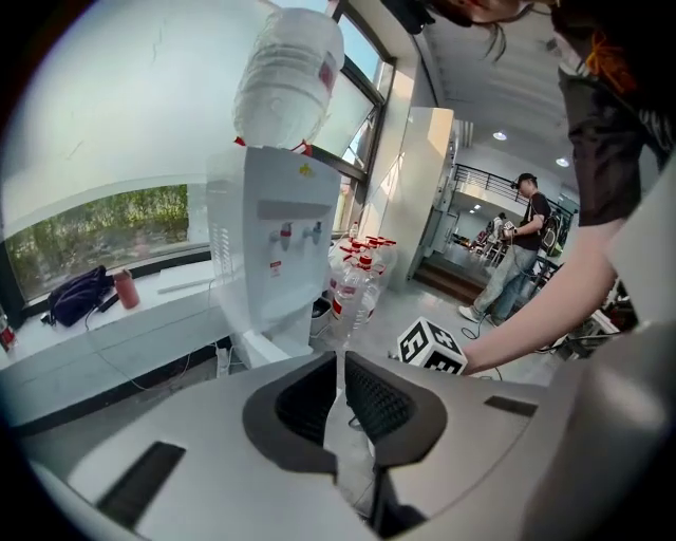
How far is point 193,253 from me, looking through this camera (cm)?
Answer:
65.7 centimeters.
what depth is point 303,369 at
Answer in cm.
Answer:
8.0 centimeters.
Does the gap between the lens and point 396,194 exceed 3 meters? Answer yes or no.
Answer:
No.
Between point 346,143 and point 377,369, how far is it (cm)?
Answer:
175.1 centimeters.
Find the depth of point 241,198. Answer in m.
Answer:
0.247 meters.
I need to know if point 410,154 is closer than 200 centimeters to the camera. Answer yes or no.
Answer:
Yes.
